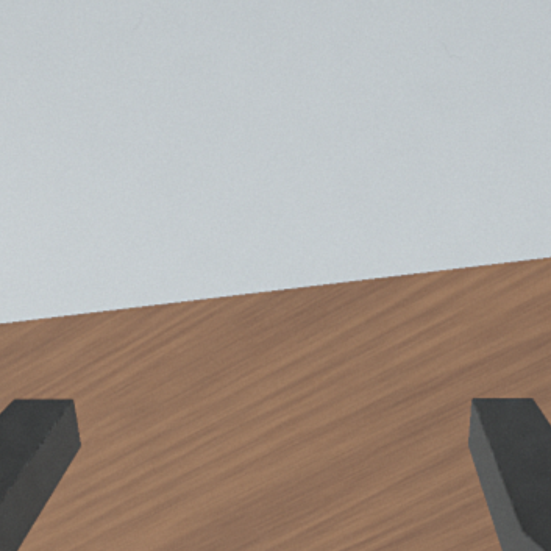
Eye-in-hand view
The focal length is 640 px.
Project the fingertip-to-point (x=419, y=152) vector onto the approach axis: how long is it?
Still 83 millimetres.
Would the gripper have to move left or right to meet point (x=419, y=152)?
I'd say right.
